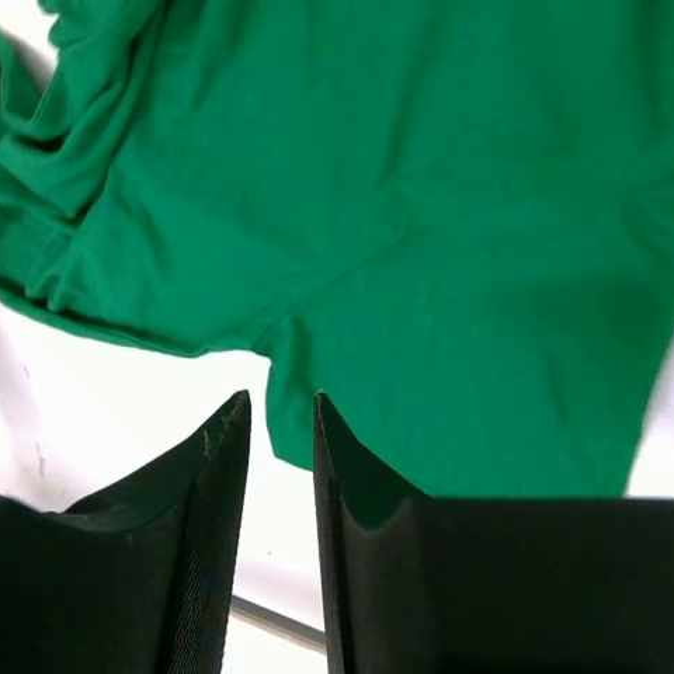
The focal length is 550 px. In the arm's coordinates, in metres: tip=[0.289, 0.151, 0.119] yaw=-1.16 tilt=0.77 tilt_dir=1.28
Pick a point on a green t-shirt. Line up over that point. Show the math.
Green t-shirt: pixel (440, 207)
Where the gripper would land: (441, 298)
Error right in the image ≈ -0.002 m
Error up in the image ≈ 0.037 m
Image right, in the arm's axes = (cos(yaw), sin(yaw)) = (cos(-1.16), sin(-1.16)) = (0.399, -0.917)
Image up, in the arm's axes = (-sin(yaw), cos(yaw)) = (0.917, 0.399)
Move = error right · image right + error up · image up = -0.002 · (0.399, -0.917) + 0.037 · (0.917, 0.399) = (0.033, 0.017) m
New position = tip + move = (0.289, 0.151) + (0.033, 0.017) = (0.322, 0.168) m
Distance to move = √(0.033² + 0.017²) = 0.037 m
Lined up before moving (within 0.02 m)? 0.037 ≥ 0.02, so no
